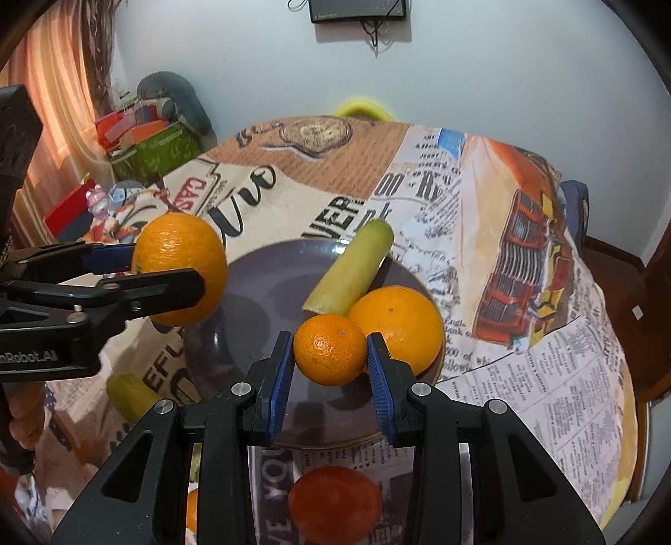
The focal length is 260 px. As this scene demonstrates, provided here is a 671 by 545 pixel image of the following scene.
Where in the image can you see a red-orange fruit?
(336, 503)

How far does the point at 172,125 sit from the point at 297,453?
1616 millimetres

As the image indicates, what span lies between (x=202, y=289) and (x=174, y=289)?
0.62 inches

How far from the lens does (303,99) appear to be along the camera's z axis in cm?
103.1

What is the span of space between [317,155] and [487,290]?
32.3 centimetres

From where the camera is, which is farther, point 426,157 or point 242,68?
point 242,68

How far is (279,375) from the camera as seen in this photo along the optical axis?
0.088 meters

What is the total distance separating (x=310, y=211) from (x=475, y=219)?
20.1cm

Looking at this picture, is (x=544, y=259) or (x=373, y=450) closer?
(x=373, y=450)

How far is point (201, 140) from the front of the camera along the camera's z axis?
1.293m

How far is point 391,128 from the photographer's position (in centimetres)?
42.5

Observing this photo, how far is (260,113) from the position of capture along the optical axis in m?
1.134

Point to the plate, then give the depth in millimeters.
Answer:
[260, 294], 219 millimeters

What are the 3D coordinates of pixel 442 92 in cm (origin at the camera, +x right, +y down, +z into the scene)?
(49.1, -79.1, 81.9)

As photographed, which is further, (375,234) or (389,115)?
(389,115)

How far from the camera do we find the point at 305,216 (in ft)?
1.026

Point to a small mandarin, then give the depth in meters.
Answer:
[330,350], 0.105 meters

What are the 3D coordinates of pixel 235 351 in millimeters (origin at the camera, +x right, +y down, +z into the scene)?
(-68, 54, 178)

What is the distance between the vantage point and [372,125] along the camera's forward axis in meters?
0.438

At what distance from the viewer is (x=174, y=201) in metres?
0.341
